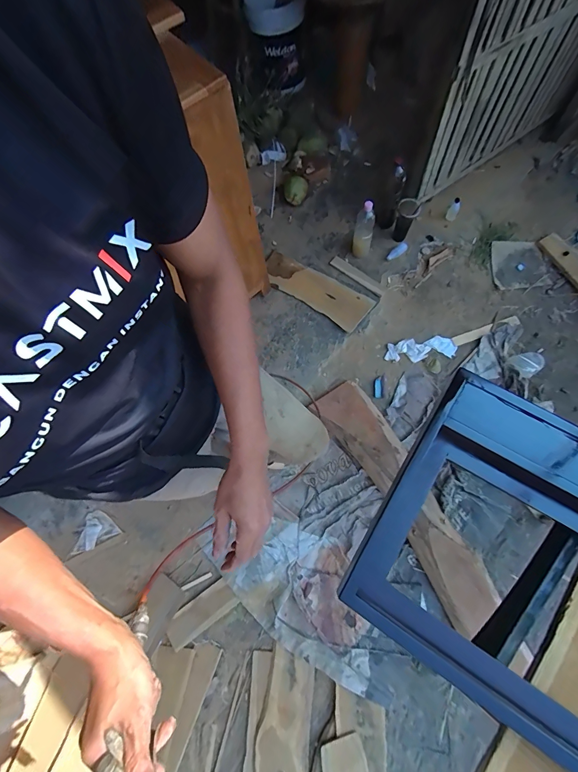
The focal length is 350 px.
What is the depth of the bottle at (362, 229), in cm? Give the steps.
Endpoints: (369, 200), (358, 258)
Real size ~ 24.9 cm
Size in the image = sqrt((369 - 358)**2 + (258 - 200)**2) = 59 px
Depth = focal length * real size / size in the image = 350 * 24.9 / 59 = 147.7 cm
